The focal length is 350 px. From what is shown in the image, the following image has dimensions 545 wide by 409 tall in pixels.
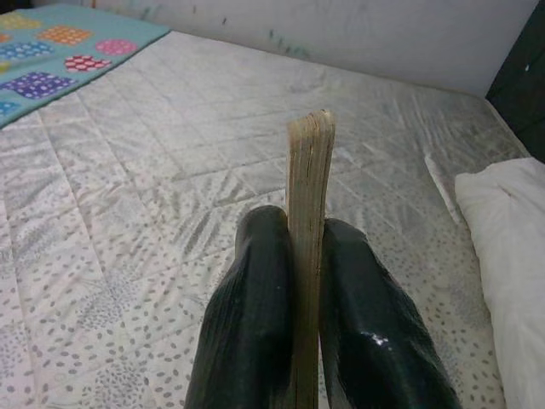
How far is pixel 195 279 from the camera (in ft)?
1.623

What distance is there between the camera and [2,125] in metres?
0.703

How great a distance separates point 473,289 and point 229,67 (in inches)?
36.66

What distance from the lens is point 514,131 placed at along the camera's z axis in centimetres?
104.7

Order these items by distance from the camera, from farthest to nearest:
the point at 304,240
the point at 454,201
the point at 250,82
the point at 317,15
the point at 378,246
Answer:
the point at 317,15 > the point at 250,82 > the point at 454,201 > the point at 378,246 > the point at 304,240

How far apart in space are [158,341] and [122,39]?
3.542 ft

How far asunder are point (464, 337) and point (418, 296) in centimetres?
8.0

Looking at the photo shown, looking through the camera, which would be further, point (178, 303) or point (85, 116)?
point (85, 116)

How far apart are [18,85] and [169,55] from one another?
44.0 centimetres

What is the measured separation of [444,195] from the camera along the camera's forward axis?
0.761m

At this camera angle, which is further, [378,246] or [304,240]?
[378,246]

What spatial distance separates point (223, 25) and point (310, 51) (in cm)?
34.1

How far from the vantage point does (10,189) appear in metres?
0.578

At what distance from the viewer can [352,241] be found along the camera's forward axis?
0.081 metres

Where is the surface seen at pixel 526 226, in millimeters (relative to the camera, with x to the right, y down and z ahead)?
(372, 33, 512)

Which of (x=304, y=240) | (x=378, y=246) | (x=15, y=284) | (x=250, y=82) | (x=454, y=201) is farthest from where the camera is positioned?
(x=250, y=82)

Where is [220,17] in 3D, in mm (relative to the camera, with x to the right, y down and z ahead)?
(-207, -696, 1289)

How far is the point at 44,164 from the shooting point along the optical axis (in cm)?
63.8

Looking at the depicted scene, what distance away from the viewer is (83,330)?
16.40 inches

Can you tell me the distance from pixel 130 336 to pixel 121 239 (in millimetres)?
166

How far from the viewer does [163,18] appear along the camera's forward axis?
132.1 cm

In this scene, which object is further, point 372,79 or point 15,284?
point 372,79

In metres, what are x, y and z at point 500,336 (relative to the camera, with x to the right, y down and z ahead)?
(0.288, 0.170, 0.443)
